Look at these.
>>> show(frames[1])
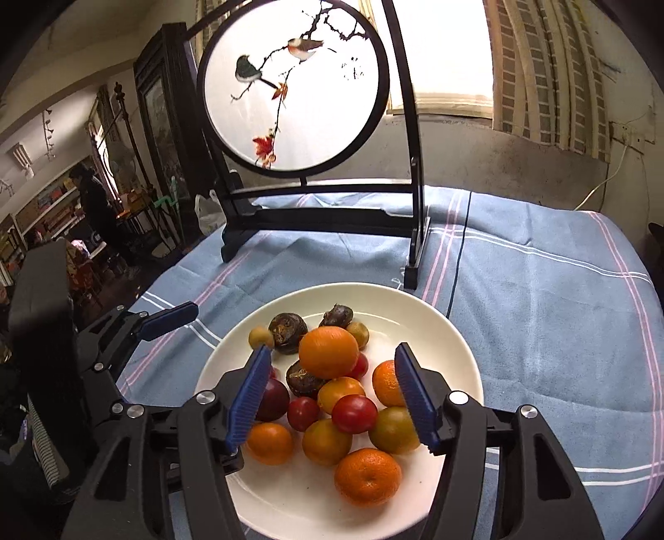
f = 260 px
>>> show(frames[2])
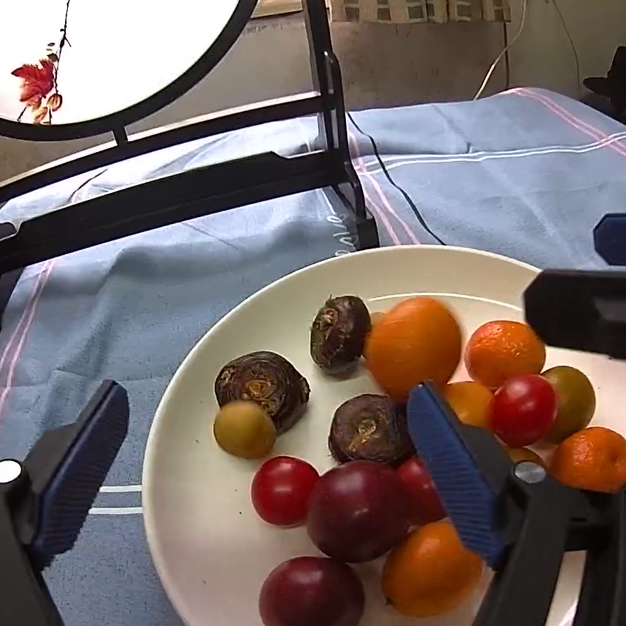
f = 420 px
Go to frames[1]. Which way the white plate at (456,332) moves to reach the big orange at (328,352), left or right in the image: left.
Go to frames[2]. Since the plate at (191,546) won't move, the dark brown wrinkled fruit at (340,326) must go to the left in the image to meet it.
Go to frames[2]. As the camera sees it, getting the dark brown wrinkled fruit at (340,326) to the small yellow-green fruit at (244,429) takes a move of 47 millimeters to the left, 44 millimeters down and 29 millimeters back.
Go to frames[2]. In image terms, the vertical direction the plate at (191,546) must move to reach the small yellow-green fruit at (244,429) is up.
